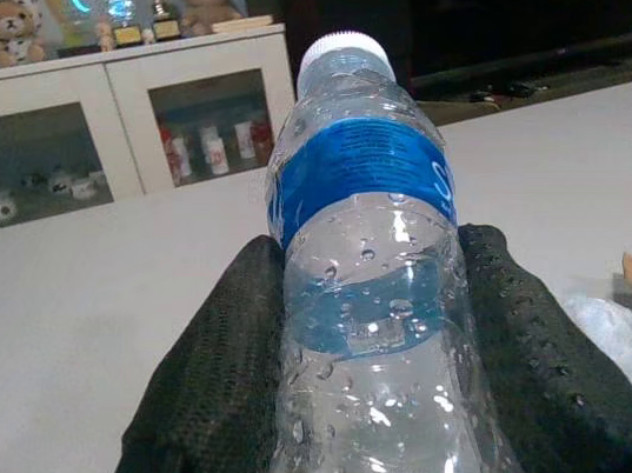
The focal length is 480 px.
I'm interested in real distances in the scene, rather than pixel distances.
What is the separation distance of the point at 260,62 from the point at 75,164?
435 mm

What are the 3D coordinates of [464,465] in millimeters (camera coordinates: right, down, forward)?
(20, 31, 65)

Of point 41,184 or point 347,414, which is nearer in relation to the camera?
point 347,414

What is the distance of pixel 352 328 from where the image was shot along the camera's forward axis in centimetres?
7.6

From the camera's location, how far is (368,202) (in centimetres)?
8.6

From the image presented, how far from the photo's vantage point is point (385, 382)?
2.77 inches

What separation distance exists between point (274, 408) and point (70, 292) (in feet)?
1.325

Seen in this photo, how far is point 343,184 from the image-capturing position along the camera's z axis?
90 millimetres

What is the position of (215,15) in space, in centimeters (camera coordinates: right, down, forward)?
(-25.3, -55.8, 120.8)

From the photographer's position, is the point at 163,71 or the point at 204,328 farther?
the point at 163,71

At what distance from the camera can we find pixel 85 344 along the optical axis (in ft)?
1.124

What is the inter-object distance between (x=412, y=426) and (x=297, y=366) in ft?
0.065

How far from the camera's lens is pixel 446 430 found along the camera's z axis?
0.220 feet

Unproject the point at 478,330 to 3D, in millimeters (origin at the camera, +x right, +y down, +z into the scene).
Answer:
(26, 15, 77)

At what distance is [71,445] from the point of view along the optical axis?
0.257 meters

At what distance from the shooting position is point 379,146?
0.307ft

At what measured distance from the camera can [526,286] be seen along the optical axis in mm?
73

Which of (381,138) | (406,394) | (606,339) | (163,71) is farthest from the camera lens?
(163,71)

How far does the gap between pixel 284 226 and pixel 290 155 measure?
1.9cm

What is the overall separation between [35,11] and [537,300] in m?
1.286

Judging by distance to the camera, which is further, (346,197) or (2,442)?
(2,442)

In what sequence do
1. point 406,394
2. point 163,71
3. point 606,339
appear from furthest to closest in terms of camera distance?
1. point 163,71
2. point 606,339
3. point 406,394
